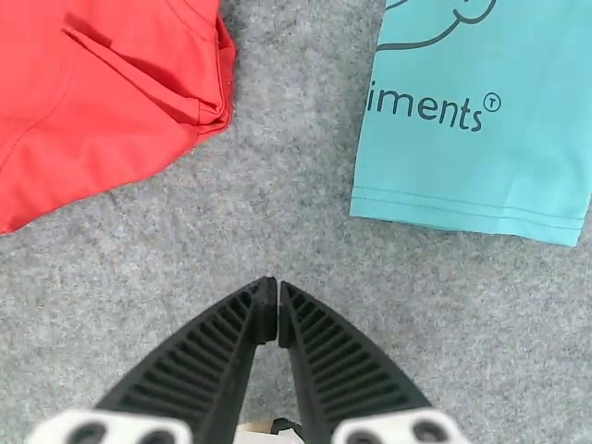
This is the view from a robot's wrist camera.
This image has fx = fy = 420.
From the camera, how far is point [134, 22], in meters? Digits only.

0.242

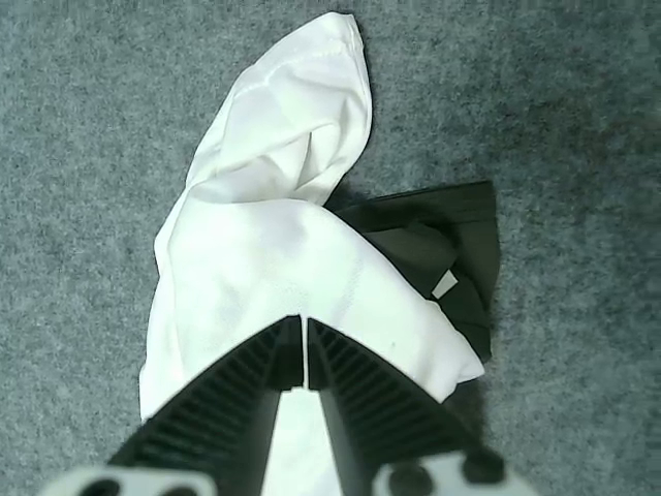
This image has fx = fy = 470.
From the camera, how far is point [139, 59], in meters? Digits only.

0.266

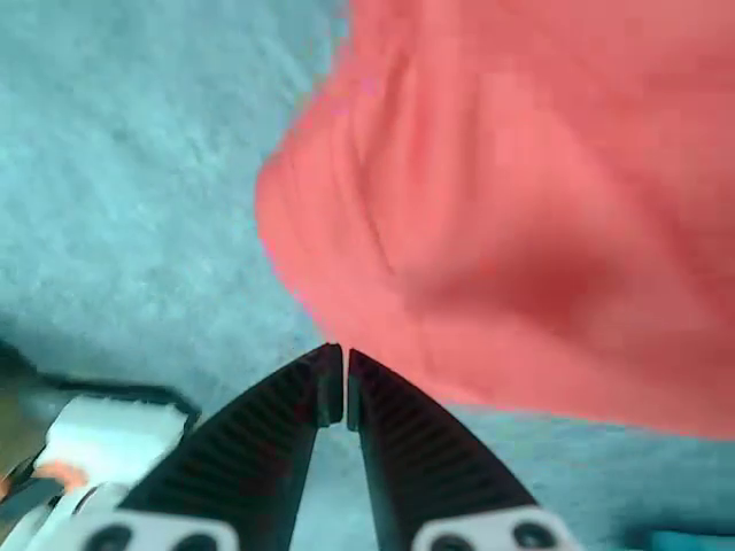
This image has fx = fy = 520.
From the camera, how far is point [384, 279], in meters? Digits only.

0.153

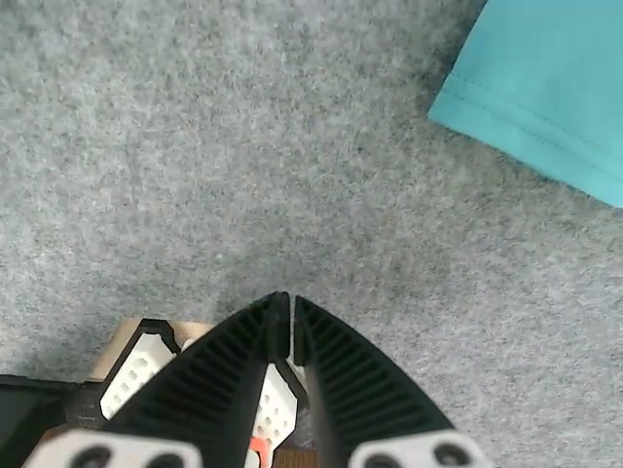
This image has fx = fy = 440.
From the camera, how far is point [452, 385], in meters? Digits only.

0.255

